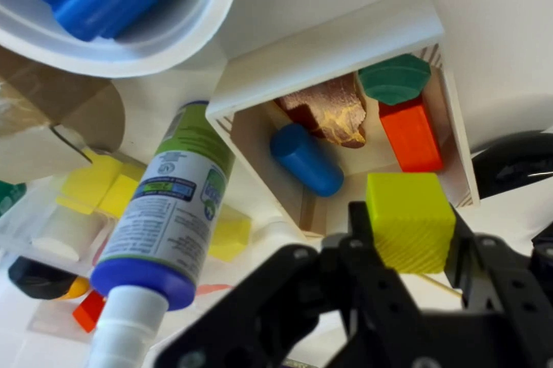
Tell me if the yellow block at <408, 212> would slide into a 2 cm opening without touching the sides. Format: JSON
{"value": false}
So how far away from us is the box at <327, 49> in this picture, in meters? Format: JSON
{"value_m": 0.189}
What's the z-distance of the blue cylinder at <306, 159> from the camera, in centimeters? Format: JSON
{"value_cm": 24.5}
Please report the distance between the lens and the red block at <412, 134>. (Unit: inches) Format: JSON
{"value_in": 9.3}
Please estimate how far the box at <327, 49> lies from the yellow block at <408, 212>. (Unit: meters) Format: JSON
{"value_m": 0.096}
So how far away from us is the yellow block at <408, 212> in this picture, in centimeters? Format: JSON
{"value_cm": 14.4}
